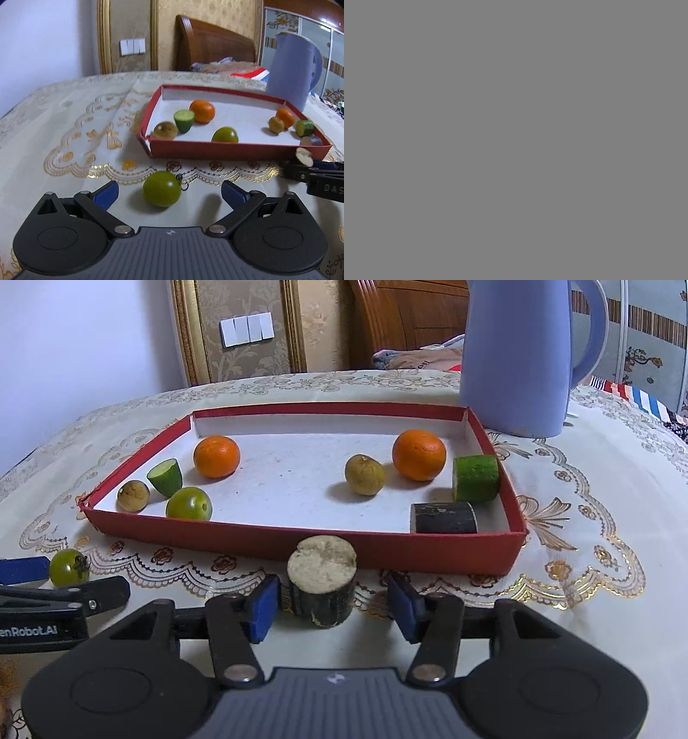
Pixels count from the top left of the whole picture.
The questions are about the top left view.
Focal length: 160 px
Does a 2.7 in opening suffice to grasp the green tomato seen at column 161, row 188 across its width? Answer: Yep
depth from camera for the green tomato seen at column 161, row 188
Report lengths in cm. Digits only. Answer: 13.2
